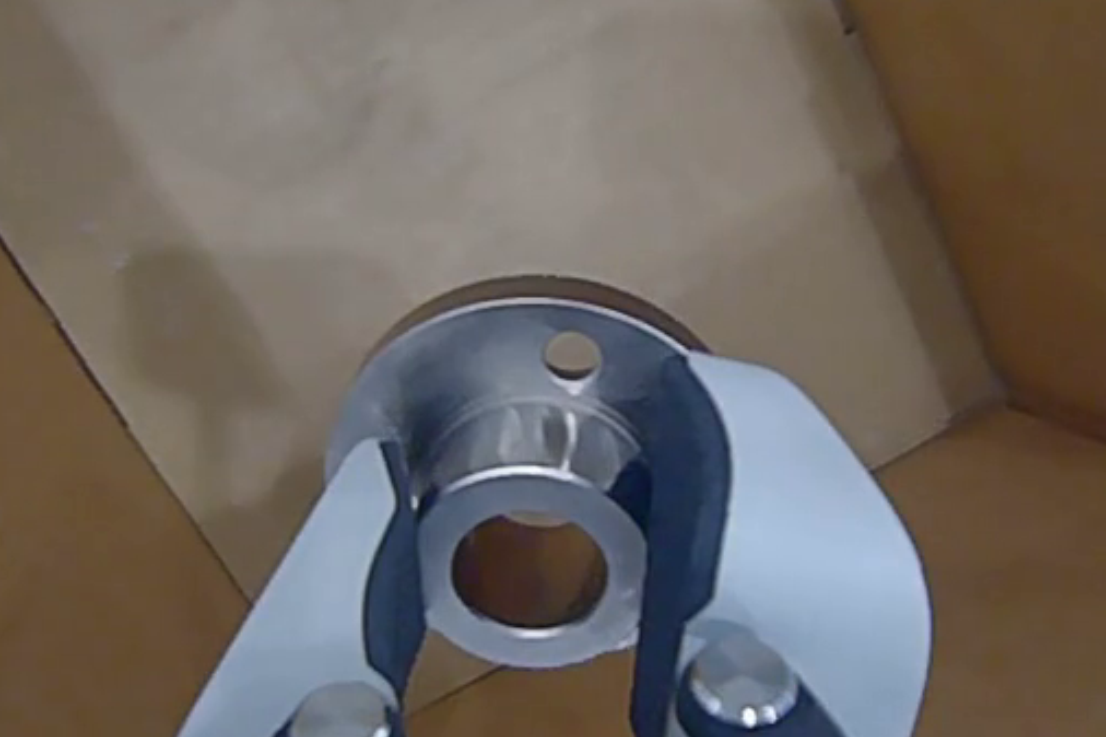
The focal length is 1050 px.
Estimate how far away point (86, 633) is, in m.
0.21
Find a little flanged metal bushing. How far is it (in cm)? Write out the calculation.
Location: (510, 574)
Edge pixels: (461, 646), (537, 280)
Size in the image = sqrt((537 - 461)^2 + (646 - 280)^2) = 374 px
Physical size: about 4.6 cm
Distance from the camera = focal length * physical size / size in the image = 1050 * 4.6 / 374 = 12.9 cm
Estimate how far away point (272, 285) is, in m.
0.27
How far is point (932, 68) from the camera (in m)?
0.24
